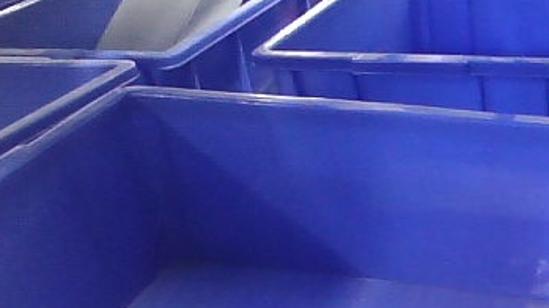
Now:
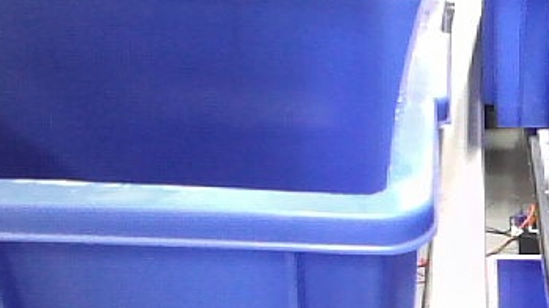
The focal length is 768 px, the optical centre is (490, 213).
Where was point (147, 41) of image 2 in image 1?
[415, 169]
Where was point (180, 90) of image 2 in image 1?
[439, 208]
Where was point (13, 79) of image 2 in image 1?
[308, 193]
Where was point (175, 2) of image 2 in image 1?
[440, 138]
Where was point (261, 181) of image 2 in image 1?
[503, 286]
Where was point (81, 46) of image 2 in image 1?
[362, 170]
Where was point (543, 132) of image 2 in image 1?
out of view
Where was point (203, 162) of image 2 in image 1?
[454, 267]
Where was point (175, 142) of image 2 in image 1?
[432, 249]
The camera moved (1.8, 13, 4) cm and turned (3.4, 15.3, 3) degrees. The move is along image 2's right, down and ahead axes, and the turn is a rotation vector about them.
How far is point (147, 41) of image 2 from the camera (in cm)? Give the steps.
In image 1: (415, 169)
Lens distortion: small
Corrected for the turn = (415, 169) rotated by (-3.4, -15.3, -3) degrees = (196, 223)
Parallax in y = 223 - 41 = 182 px
Pixels from centre = 223 - 213 = 10 px
Depth = (focal length * move down - pixels from centre * move ahead) / parallax = (768 * 13 - 10 * 4) / 182 = (9984 - 40) / 182 = 9944 / 182 = 54.6 cm
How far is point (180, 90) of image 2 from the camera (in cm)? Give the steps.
In image 1: (439, 208)
Lens distortion: small
Corrected for the turn = (439, 208) rotated by (-3.4, -15.3, -3) degrees = (225, 263)
Parallax in y = 263 - 90 = 173 px
Pixels from centre = 263 - 213 = 50 px
Depth = (focal length * move down - pixels from centre * move ahead) / parallax = (768 * 13 - 50 * 4) / 173 = (9984 - 200) / 173 = 9784 / 173 = 56.6 cm
